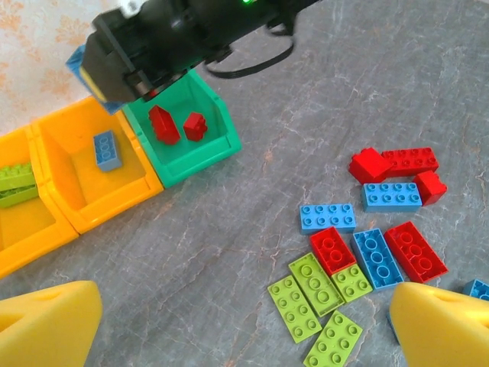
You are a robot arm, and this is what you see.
**Question:** whats the distance gripper tips -> the lime green brick at (335, 343)
a) 14.3 cm b) 26.1 cm
**Answer:** b)

**Question:** The lime green lego at (298, 315) and the orange bin at (65, 167), which one is more close to the robot fingers?
a) the orange bin b) the lime green lego
**Answer:** b)

